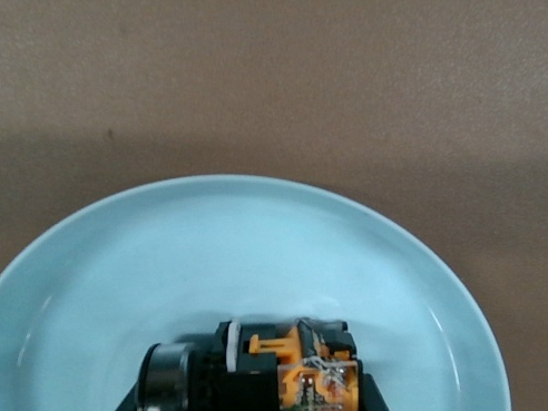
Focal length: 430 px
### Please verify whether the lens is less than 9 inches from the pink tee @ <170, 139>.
Not in the image

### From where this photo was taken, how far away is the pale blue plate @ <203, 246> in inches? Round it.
6

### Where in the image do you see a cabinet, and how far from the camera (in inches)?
Not visible

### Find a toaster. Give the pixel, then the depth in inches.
No toaster in this image

